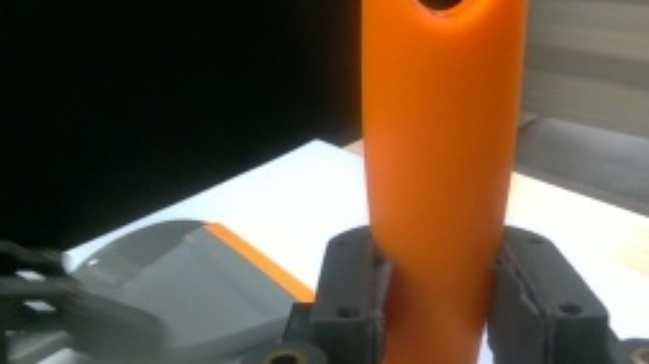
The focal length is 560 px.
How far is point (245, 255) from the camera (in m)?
0.454
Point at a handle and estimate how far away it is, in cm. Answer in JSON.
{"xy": [437, 98], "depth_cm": 7.9}
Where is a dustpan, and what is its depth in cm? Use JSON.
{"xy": [185, 280], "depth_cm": 43.9}
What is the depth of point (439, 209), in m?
0.087
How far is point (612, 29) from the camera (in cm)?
137.4
